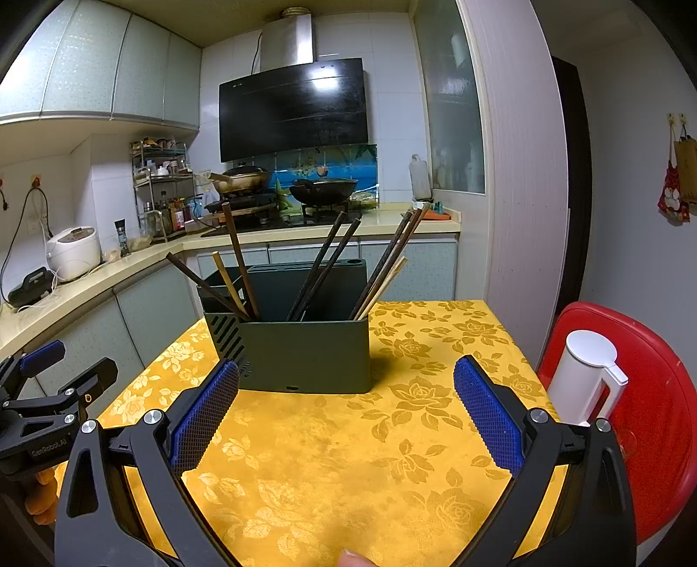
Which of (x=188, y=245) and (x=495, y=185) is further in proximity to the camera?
(x=188, y=245)

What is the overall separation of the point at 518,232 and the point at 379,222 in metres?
0.550

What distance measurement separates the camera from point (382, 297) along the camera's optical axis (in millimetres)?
1067

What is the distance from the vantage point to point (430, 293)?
104.6cm

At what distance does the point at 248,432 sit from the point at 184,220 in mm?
1433

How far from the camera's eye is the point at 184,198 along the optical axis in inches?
54.89

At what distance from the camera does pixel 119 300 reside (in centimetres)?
67.8

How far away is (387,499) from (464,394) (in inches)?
7.01

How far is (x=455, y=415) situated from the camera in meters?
0.277

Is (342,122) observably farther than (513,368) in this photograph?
Yes

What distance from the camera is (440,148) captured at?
112.5 centimetres

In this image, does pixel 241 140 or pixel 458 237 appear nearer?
pixel 458 237

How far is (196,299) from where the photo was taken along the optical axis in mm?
1150

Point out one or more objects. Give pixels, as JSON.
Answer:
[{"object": "red plastic chair", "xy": [654, 393]}, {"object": "white kettle", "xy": [584, 375]}]

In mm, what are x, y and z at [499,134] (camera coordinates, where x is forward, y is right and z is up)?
(568, 428, 423)

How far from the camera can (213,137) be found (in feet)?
4.453

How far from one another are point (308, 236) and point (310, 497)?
2.955ft

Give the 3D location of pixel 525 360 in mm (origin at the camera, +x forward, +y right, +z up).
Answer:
(342, 282, -118)
